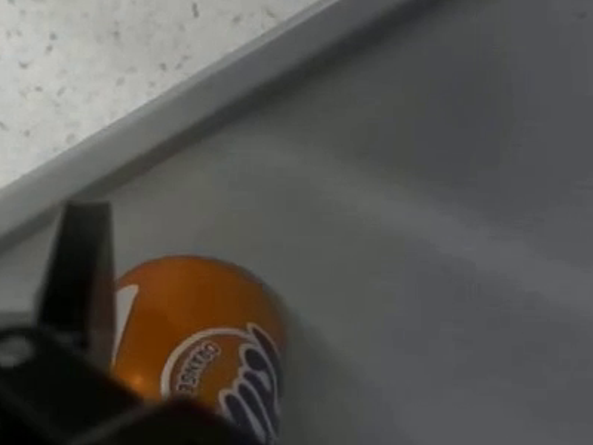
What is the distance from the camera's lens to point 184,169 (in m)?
0.30

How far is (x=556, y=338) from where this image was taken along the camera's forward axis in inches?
12.73

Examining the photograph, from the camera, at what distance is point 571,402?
0.34 meters

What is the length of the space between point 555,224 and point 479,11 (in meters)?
0.07

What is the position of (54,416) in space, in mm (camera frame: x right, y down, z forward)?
(-23, 18, 101)

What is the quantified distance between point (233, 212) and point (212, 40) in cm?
5.1

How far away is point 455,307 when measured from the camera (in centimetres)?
31.9

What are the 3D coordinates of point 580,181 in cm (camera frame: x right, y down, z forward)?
(7.5, -1.2, 29.8)

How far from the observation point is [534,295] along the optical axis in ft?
1.04

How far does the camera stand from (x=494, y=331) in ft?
1.06

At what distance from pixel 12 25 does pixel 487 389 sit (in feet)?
0.57

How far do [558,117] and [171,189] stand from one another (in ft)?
0.35

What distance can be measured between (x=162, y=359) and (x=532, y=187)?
11.0cm

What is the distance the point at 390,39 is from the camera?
0.28 metres

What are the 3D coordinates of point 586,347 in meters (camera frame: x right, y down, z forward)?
(0.082, 0.035, 0.325)

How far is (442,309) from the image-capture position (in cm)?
32.0

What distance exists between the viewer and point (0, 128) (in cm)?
30.0
